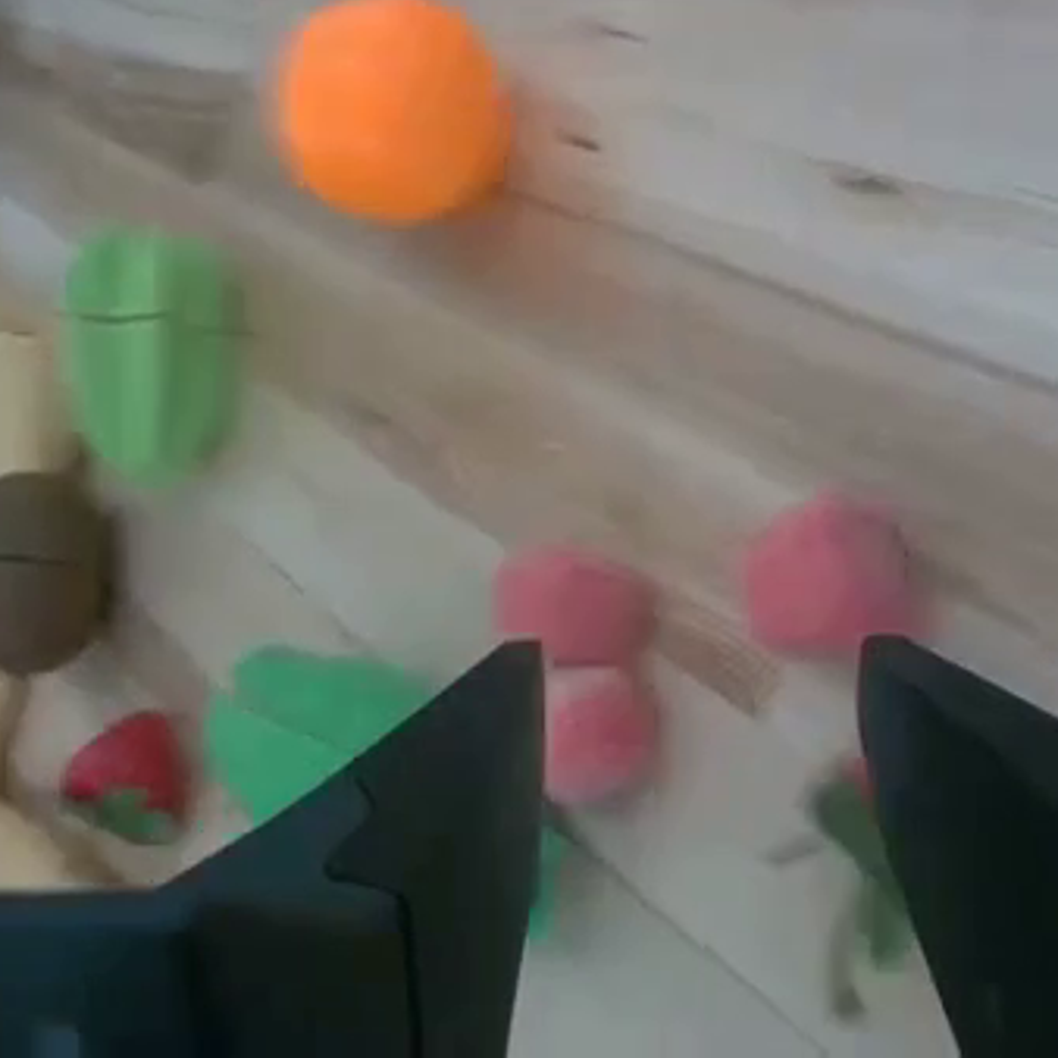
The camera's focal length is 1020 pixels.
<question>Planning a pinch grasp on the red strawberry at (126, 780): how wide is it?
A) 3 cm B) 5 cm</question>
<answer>A</answer>
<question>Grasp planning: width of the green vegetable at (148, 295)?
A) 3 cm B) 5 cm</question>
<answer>B</answer>
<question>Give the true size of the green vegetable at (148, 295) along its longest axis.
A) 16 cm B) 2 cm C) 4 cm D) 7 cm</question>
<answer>D</answer>
